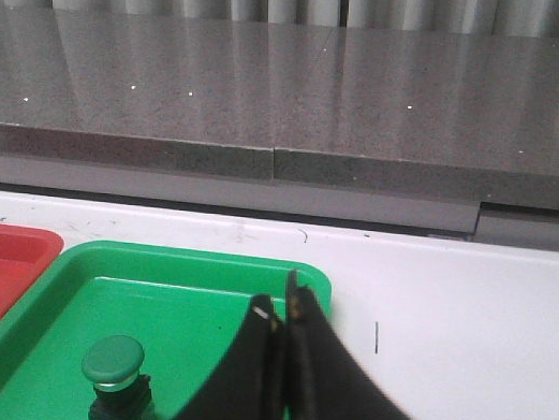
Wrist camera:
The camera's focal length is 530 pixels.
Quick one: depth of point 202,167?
59.4 centimeters
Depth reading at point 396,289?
51.6 centimeters
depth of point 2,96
68.5 centimeters
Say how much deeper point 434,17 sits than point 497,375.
64.3 centimeters
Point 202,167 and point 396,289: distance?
24.8 centimeters
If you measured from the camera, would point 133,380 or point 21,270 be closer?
point 133,380
